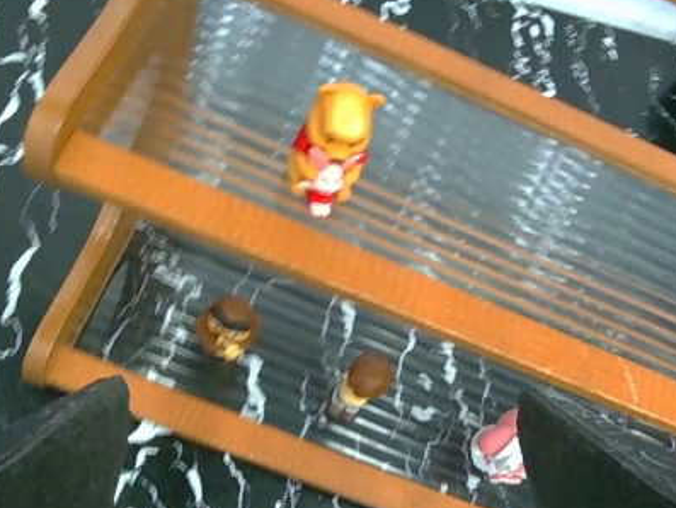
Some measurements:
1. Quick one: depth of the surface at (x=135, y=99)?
Measured from the camera, the surface at (x=135, y=99) is 0.275m away.
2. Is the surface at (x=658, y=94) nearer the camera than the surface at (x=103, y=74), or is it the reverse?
Comparing how far the surface at (x=658, y=94) and the surface at (x=103, y=74) are from the camera, the nearer is the surface at (x=103, y=74).
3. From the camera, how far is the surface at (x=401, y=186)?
The surface at (x=401, y=186) is at a depth of 0.292m.
